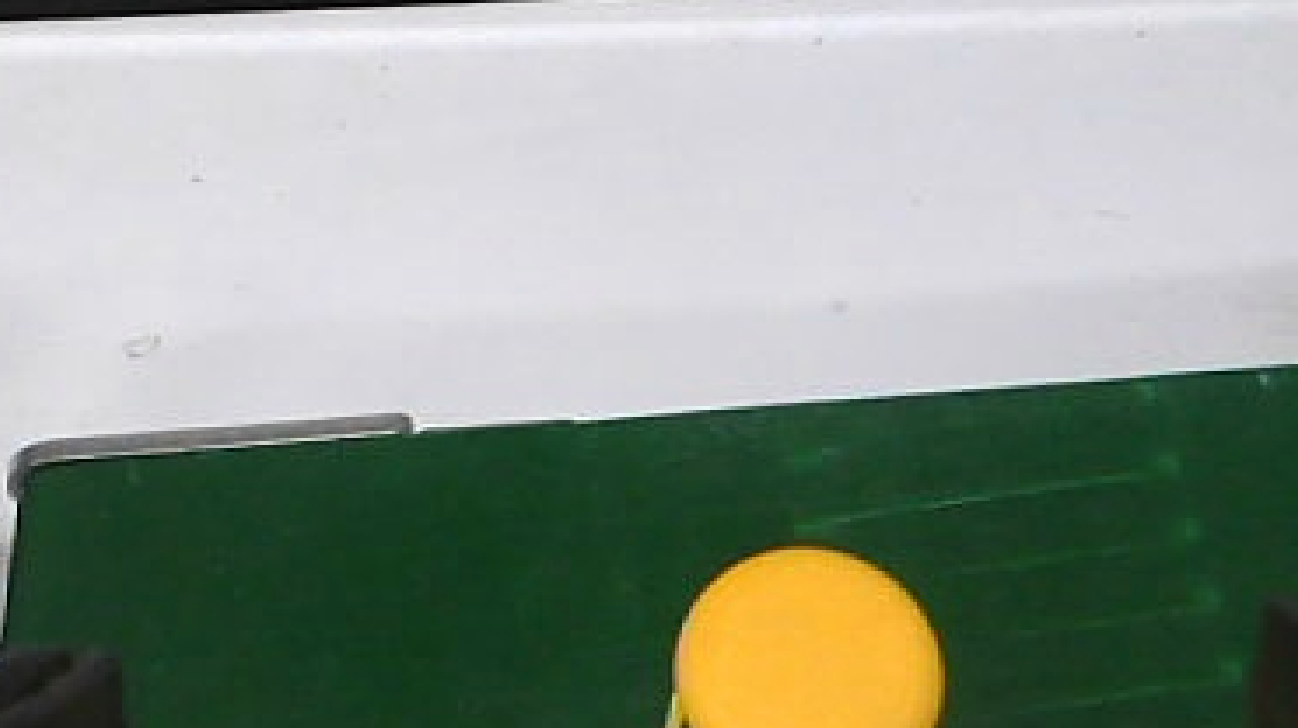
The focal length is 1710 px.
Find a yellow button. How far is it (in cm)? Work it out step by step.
Pixel: (809, 677)
Endpoints: (676, 673), (942, 673)
Apparent span = 942 − 676 = 266 px
True span ≈ 4.0 cm
Distance = focal length × true span / apparent span = 1710 × 4.0 / 266 = 25.7 cm
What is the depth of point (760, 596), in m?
0.265
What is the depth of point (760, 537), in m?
0.338
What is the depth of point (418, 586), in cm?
33.1
